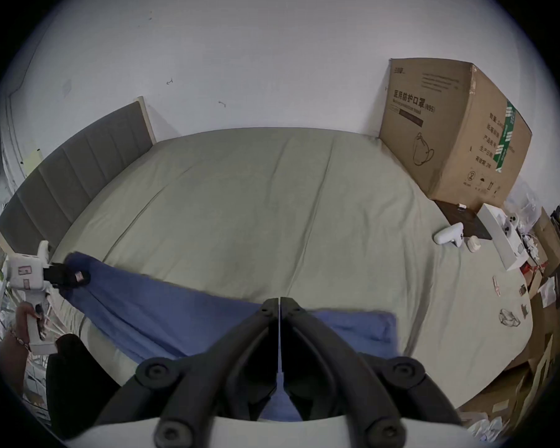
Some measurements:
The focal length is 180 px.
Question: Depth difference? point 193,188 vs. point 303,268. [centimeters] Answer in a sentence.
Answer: Behind point 303,268, at a greater camera distance, sits point 193,188, by 18.9 cm.

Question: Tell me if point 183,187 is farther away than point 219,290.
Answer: yes

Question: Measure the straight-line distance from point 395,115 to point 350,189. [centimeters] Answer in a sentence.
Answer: Point 350,189 lies at a distance from point 395,115 of about 61.1 cm.

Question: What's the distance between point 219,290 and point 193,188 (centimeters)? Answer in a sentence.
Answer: The Euclidean distance from point 219,290 to point 193,188 measures 35.7 cm.

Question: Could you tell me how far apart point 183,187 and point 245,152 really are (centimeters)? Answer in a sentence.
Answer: In the real scene, point 183,187 and point 245,152 are separated by 28.9 cm, point to point.

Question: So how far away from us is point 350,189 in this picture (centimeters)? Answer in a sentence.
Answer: Relative to the camera, point 350,189 sits at a depth of 47.5 cm.

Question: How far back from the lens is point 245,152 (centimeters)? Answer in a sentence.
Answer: The picture puts point 245,152 at a depth of 66.5 cm.

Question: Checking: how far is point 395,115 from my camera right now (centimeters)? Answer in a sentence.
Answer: Point 395,115 lies at roughly 64.7 cm from the camera.

